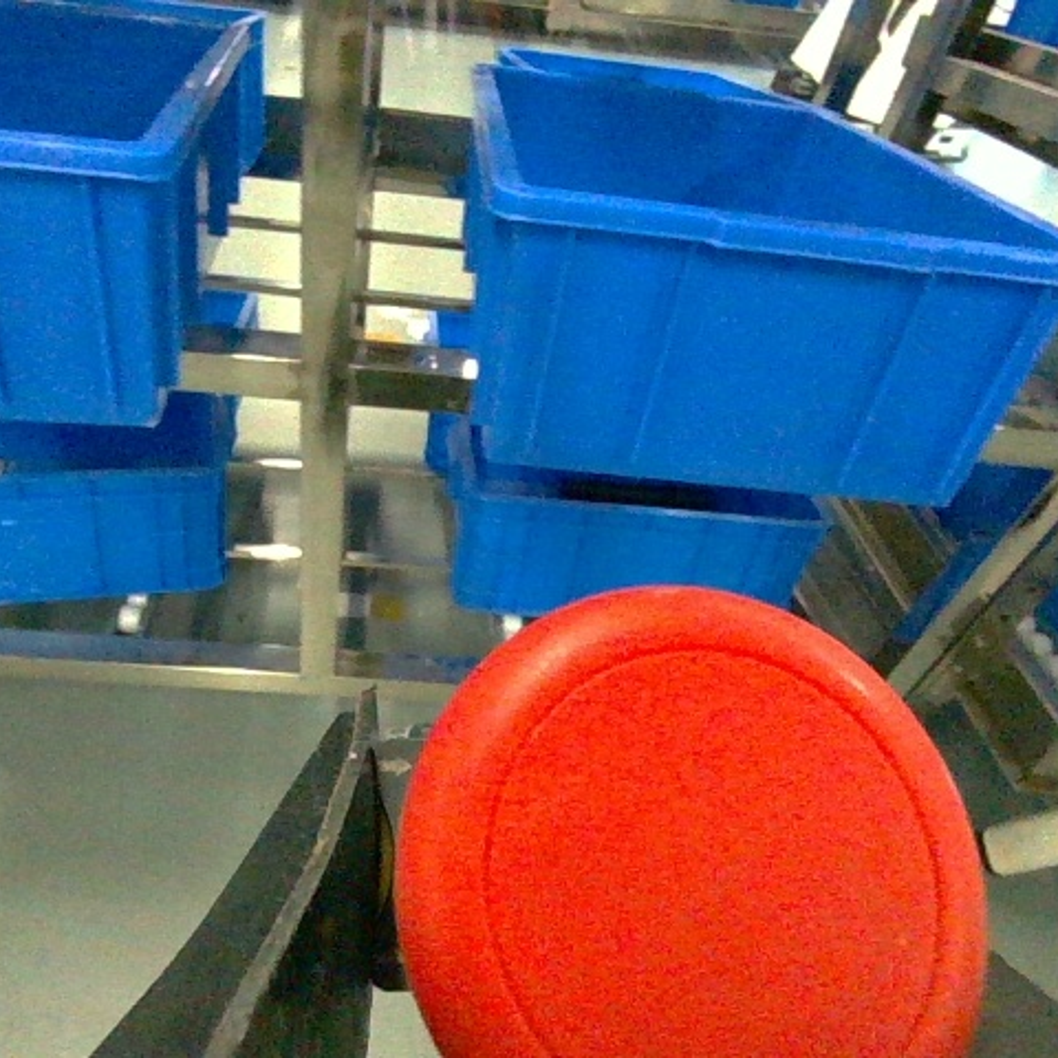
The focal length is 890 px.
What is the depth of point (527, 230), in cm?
47.6
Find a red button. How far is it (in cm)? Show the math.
Location: (693, 827)
Edge pixels: (402, 822), (970, 822)
Span in the image = 970 - 402 = 568 px
Actual span ≈ 4.1 cm
Depth = focal length · actual span / span in the image = 890 · 4.1 / 568 = 6.4 cm
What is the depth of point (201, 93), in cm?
56.2
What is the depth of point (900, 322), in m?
0.512
